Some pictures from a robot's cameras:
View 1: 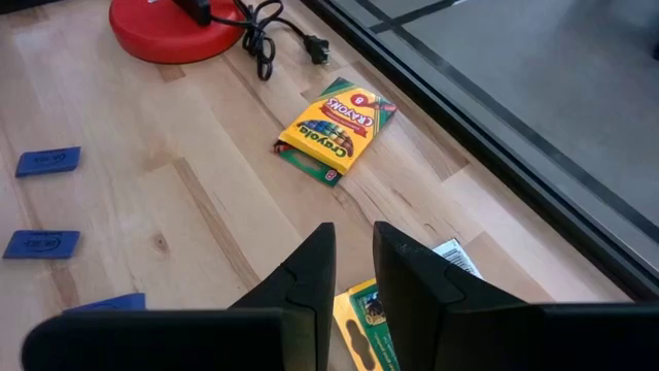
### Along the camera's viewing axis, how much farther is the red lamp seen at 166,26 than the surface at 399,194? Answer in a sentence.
The gap is 62 millimetres.

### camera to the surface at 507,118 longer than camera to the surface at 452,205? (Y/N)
Y

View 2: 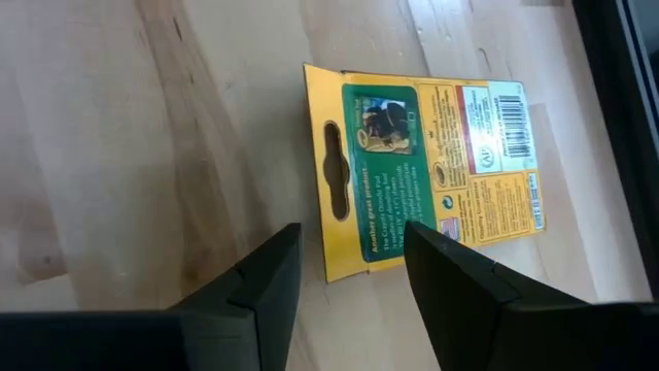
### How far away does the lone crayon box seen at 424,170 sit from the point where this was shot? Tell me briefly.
126 millimetres.

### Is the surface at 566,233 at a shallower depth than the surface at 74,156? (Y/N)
N

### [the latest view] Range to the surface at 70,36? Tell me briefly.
Somewhere near 94 millimetres.

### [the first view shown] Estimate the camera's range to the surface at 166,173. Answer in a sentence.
Its depth is about 291 millimetres.

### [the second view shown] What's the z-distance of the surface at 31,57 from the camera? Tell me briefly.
Roughly 90 millimetres from the viewpoint.

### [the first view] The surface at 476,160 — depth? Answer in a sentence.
The surface at 476,160 sits about 322 millimetres away.

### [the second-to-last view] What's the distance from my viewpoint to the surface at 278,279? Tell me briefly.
69 millimetres, roughly.

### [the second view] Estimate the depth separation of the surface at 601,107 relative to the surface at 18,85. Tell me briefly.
117 millimetres farther.

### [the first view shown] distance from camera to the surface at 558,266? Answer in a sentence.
The surface at 558,266 sits about 270 millimetres away.

